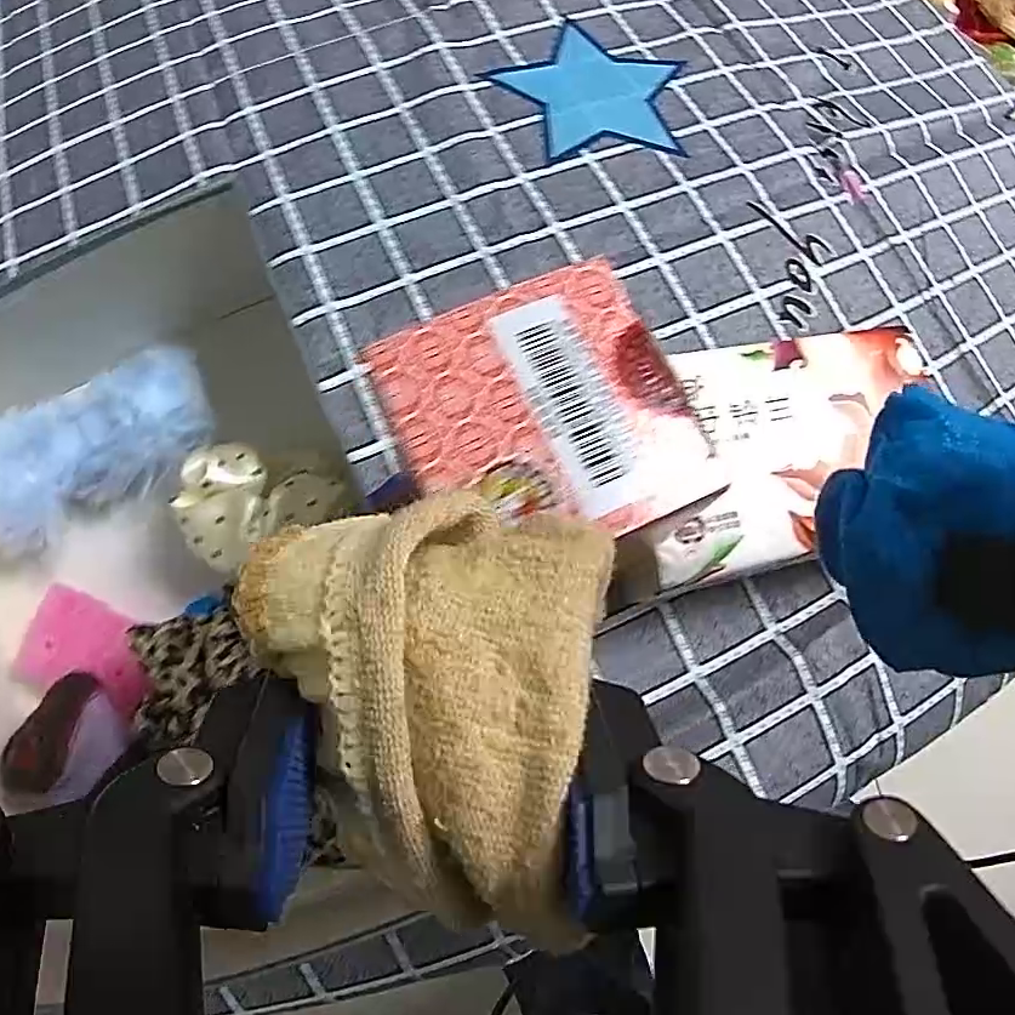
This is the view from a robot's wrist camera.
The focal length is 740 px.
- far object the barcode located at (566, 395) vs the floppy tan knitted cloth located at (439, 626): The barcode.
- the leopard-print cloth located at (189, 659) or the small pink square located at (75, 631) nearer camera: The leopard-print cloth.
